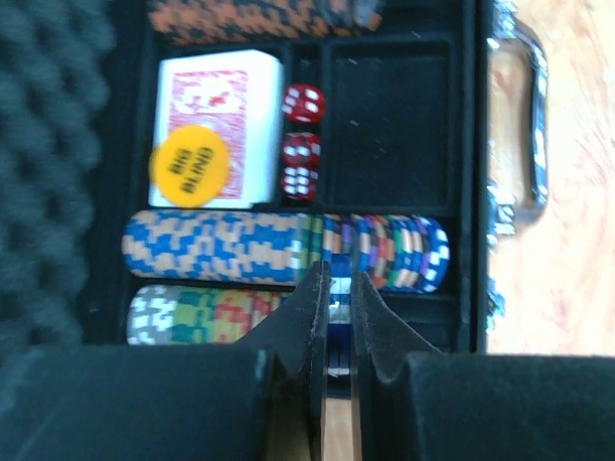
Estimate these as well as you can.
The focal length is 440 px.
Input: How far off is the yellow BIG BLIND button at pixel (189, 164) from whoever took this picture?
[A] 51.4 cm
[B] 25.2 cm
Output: B
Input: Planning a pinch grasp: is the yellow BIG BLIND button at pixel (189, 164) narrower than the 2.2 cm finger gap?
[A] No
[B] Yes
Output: A
